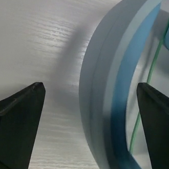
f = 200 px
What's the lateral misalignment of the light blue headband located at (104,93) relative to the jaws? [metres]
0.009 m to the right.
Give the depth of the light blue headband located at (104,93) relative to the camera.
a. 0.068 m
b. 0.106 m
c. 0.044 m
b
